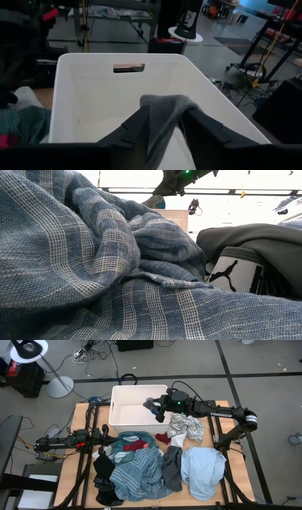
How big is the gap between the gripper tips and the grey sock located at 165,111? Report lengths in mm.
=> around 2 mm
